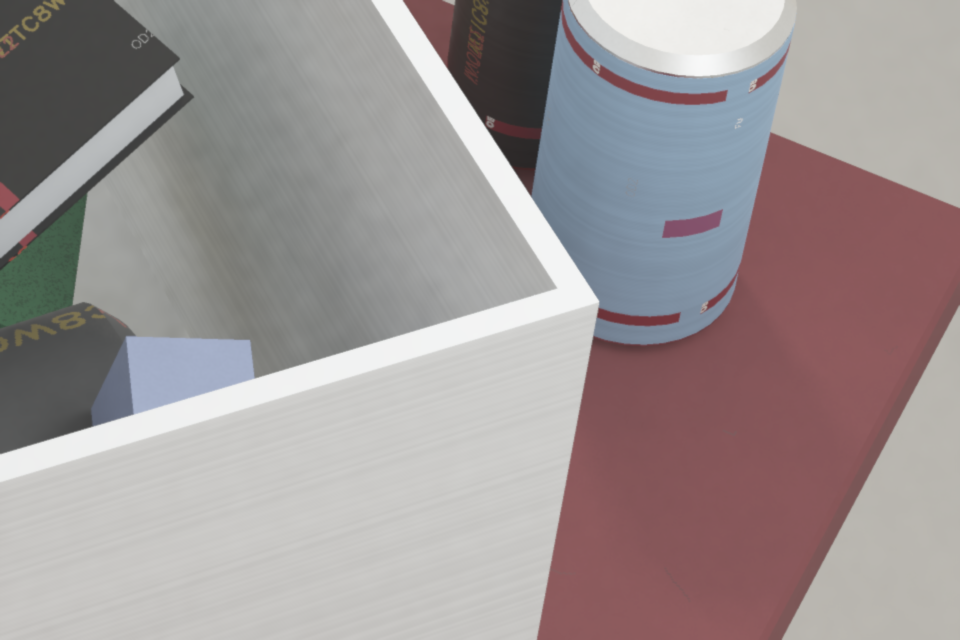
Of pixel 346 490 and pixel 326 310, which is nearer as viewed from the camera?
pixel 346 490

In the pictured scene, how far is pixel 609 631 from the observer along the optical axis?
3.241 feet

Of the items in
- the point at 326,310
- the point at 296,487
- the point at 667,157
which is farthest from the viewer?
the point at 667,157

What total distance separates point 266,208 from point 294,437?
0.195 metres

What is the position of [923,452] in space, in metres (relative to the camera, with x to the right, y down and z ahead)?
(0.236, 0.070, 1.861)

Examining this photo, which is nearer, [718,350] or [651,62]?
[651,62]

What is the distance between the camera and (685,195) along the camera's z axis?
1007mm

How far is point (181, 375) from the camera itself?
0.816 metres

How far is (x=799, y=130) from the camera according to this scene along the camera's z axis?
201.5 centimetres

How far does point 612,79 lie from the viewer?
3.216 ft

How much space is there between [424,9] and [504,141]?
0.079 m

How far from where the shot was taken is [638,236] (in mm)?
1020

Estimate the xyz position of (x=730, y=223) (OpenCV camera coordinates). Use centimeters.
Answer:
(7.4, -2.8, 102.9)

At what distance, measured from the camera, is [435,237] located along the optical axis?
833 millimetres

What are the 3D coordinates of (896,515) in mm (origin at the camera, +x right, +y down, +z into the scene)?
(218, 102, 1831)

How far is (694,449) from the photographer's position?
1036 mm

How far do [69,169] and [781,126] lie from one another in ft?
3.972

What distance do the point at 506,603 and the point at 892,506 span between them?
101.1cm

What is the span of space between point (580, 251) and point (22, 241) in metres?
0.237

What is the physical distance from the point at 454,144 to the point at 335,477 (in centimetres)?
8.6

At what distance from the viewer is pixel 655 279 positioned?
3.389 feet

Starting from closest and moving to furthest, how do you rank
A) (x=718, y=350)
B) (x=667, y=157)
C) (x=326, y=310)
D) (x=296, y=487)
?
(x=296, y=487) < (x=326, y=310) < (x=667, y=157) < (x=718, y=350)

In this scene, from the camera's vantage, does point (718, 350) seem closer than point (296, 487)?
No
